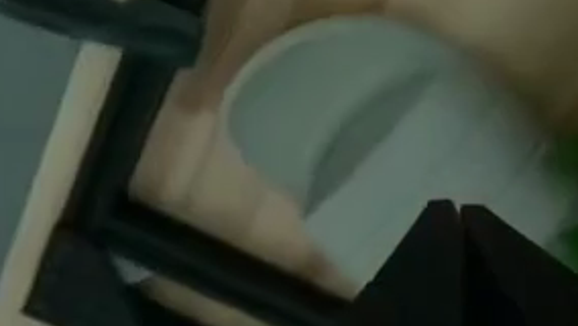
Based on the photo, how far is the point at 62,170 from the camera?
1.049ft

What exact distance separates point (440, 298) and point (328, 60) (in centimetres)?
20.8

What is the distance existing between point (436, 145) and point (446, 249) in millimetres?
158

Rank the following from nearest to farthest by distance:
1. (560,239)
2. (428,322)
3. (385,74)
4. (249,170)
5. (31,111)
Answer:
(428,322), (560,239), (385,74), (249,170), (31,111)

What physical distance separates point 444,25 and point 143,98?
131 mm

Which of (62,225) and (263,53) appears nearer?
(263,53)

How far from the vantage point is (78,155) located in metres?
0.311

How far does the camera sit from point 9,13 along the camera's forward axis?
0.258m

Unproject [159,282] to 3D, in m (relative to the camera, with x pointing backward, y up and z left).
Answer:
(-0.347, -0.059, 0.062)

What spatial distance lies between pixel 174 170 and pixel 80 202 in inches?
1.71

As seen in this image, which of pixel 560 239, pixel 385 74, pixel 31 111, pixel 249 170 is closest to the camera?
pixel 560 239

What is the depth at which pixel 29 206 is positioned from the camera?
343mm

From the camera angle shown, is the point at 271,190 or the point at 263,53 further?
the point at 271,190

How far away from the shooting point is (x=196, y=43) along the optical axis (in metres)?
0.269

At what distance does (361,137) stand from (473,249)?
0.176 metres

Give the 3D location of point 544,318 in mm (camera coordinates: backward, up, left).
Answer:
(-65, -16, -26)

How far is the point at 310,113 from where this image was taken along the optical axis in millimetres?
281

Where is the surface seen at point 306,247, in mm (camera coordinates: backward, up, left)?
(-330, -41, -10)

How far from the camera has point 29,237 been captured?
0.346 meters

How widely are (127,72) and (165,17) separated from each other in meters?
0.032

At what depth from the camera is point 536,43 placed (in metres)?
0.263

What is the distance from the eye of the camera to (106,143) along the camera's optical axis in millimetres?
306

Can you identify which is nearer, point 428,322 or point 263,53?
point 428,322
